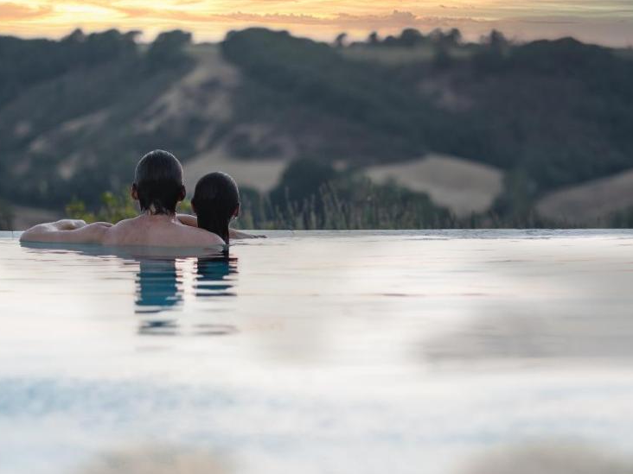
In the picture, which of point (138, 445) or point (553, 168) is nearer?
point (138, 445)

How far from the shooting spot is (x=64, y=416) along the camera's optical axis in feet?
11.2

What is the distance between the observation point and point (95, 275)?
7.95 meters

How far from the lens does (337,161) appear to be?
45888 mm

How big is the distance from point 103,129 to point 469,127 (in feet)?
39.7

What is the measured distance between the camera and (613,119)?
44371 mm

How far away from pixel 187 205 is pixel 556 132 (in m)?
29.0

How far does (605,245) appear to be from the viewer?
38.3ft

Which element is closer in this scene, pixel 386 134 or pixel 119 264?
pixel 119 264

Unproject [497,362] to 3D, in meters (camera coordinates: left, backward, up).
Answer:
(-0.56, -4.34, -0.39)

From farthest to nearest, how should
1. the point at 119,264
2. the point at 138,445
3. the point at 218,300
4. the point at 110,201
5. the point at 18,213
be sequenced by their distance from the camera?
the point at 18,213, the point at 110,201, the point at 119,264, the point at 218,300, the point at 138,445

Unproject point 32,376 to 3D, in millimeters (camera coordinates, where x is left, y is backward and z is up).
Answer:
(822, -4044, -405)

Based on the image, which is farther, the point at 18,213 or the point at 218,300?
the point at 18,213

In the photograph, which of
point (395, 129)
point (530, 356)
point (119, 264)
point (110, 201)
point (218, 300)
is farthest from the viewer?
point (395, 129)

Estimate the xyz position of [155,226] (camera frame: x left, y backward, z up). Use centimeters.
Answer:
(117, -1008, 8)

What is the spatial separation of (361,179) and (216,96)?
13.6 metres

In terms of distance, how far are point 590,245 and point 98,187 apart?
3008 cm

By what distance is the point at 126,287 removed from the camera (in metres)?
7.14

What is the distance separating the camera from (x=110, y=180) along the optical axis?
134ft

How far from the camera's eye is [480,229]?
600 inches

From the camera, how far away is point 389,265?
9.14 meters

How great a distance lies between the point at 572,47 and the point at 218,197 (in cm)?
3769

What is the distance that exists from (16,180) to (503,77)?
54.0 feet
